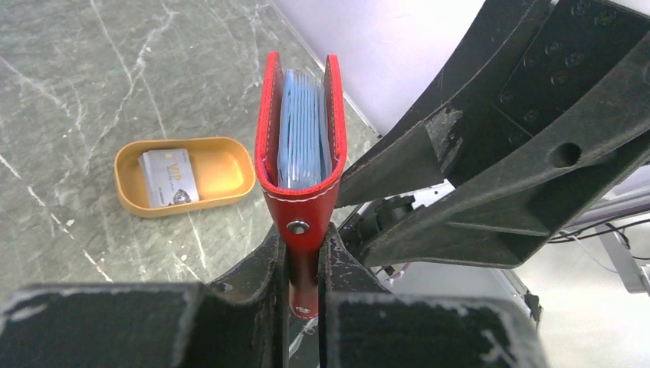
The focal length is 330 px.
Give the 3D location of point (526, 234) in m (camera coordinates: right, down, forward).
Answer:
(0.086, 0.021, 0.139)

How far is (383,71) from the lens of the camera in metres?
0.773

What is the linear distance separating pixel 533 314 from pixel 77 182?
3.499 ft

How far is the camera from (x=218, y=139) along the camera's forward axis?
0.523 m

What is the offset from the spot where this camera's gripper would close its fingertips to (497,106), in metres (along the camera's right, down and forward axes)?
(0.087, -0.055, 0.005)

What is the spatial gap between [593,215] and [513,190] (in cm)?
71.5

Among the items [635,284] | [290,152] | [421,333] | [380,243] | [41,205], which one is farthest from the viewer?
[635,284]

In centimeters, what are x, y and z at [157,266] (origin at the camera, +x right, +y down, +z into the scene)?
(-22.4, 10.8, 44.2)

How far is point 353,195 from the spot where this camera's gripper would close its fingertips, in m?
0.025

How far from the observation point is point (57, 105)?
0.450m

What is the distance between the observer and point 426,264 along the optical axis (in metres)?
0.728

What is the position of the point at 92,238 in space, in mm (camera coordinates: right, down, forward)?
(-293, 67, 414)

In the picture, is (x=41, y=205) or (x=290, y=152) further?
(x=41, y=205)

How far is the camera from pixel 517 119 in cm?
14.8

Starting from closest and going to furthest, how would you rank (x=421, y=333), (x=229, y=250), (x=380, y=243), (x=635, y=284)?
(x=421, y=333), (x=380, y=243), (x=229, y=250), (x=635, y=284)

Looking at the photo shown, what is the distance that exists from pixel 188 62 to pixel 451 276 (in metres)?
0.711

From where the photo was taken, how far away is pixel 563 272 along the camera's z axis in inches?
37.87

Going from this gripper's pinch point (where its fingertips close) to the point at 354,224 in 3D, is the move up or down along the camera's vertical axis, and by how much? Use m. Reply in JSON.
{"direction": "down", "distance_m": 0.058}

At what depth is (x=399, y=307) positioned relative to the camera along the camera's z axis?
0.033 metres

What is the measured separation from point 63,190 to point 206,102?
257mm

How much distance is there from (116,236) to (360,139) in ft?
1.711

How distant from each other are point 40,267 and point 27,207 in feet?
0.248

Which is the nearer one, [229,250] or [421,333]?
[421,333]

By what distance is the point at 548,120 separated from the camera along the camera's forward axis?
0.450 ft

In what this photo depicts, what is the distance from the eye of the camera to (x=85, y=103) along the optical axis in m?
0.470

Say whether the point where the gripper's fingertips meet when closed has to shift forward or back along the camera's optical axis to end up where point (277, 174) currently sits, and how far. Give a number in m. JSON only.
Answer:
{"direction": "back", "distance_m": 0.049}

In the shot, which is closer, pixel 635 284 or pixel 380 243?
pixel 380 243
